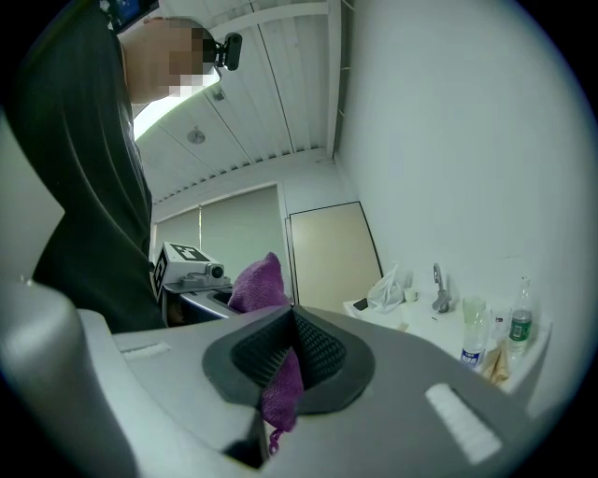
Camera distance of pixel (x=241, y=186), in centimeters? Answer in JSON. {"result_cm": 248.5}
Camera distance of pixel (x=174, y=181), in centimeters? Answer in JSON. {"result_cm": 220.1}
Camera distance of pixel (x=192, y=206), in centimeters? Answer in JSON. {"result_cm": 265.7}
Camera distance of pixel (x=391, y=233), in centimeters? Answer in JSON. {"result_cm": 110.2}
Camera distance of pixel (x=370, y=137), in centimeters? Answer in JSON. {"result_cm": 105.2}
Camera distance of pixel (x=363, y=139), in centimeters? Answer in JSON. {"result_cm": 118.2}
